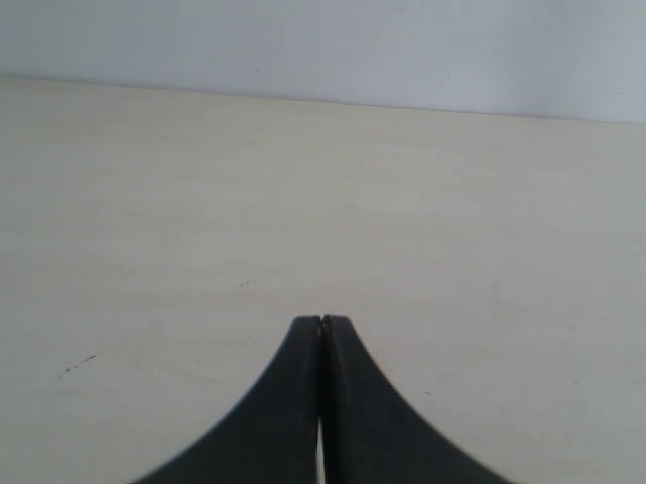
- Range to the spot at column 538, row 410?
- Roughly 31.1 cm.
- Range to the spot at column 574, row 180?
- Roughly 55.7 cm.
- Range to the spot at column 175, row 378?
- Roughly 30.8 cm.
